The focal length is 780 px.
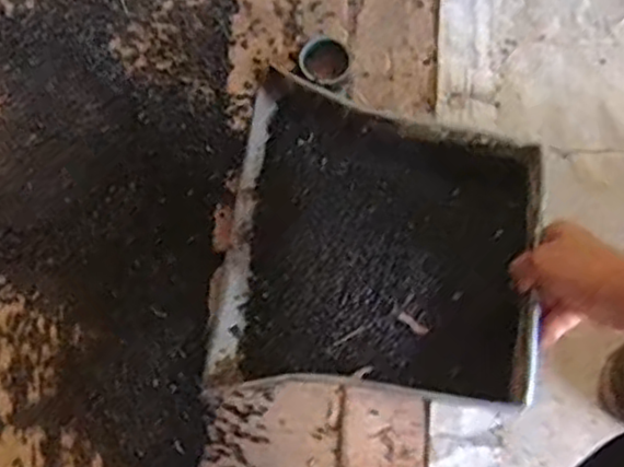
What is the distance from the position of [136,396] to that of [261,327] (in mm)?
124

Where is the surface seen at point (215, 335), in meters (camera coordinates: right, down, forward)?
(-0.075, 0.078, 0.602)

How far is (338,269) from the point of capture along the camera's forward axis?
0.60 m

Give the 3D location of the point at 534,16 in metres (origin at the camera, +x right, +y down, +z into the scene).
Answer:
(0.210, -0.204, 0.742)

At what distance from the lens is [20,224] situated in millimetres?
664

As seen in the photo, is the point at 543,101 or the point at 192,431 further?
the point at 543,101

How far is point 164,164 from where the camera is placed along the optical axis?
0.69 meters

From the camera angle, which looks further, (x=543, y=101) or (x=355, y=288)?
(x=543, y=101)

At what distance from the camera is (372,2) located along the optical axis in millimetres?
737

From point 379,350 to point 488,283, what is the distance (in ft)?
0.33

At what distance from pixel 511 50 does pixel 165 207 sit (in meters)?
0.35

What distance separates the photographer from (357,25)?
73.0cm

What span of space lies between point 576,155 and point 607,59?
10.2 centimetres

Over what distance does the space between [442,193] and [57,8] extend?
39.5cm

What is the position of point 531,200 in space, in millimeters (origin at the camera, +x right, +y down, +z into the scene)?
(168, -25, 606)

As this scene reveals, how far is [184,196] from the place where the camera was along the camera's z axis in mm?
680

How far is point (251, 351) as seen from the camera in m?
0.60

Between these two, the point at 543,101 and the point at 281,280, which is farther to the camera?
the point at 543,101

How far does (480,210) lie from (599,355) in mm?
159

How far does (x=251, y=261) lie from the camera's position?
0.61 m

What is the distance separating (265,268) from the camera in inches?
23.97
